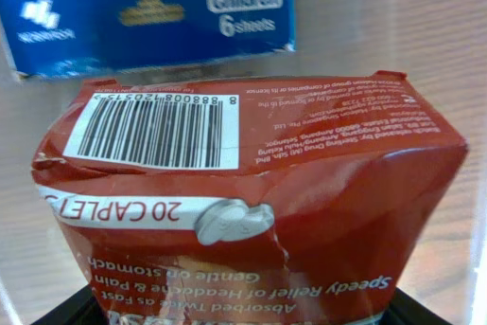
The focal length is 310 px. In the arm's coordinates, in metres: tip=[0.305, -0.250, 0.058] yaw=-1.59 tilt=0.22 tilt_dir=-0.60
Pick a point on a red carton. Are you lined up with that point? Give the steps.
Red carton: at (243, 191)
Going straight down, the gripper lands at: (213, 197)
Error right in the picture ~ -0.001 m
Error up in the picture ~ 0.040 m
Picture right, in the arm's axes = (cos(yaw), sin(yaw)) = (cos(-1.59), sin(-1.59)) = (-0.019, -1.000)
Picture up, in the arm's axes = (-sin(yaw), cos(yaw)) = (1.000, -0.019)
Move = error right * picture right + error up * picture up = -0.001 * (-0.019, -1.000) + 0.040 * (1.000, -0.019) = (0.040, 0.000) m
Target = tip + move = (0.305, -0.250) + (0.040, 0.000) = (0.345, -0.250) m
Length of the move = sqrt(0.040**2 + 0.000**2) = 0.040 m
Lined up (within 0.02 m)? 0.040 >= 0.02, so no
